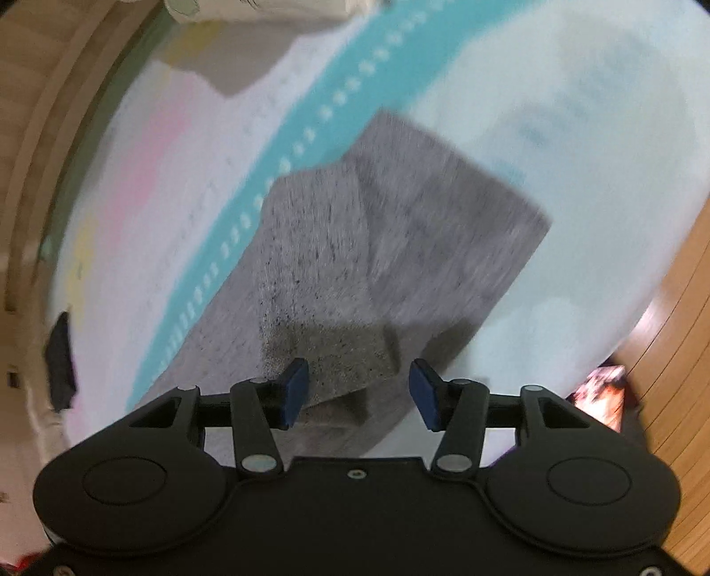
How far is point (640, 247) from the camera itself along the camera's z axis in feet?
0.493

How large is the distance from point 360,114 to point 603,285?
21.9cm

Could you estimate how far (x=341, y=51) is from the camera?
26.4 centimetres

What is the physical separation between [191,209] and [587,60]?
423mm

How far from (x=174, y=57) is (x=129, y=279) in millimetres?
484

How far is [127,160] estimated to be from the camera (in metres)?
0.504

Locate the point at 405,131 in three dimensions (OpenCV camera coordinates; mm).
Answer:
(30, -122, 212)

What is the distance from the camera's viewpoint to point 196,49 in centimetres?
43.0

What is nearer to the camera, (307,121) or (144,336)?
(307,121)

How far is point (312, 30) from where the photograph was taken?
0.947ft

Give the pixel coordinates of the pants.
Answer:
(355,265)

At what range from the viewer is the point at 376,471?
0.198 feet

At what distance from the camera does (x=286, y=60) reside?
0.300m

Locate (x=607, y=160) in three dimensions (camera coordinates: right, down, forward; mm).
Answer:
(158, -94, 160)

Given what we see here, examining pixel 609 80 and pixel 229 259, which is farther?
pixel 229 259

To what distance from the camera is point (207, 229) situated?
331 mm

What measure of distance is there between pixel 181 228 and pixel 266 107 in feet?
0.570

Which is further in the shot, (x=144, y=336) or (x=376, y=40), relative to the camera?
(x=144, y=336)
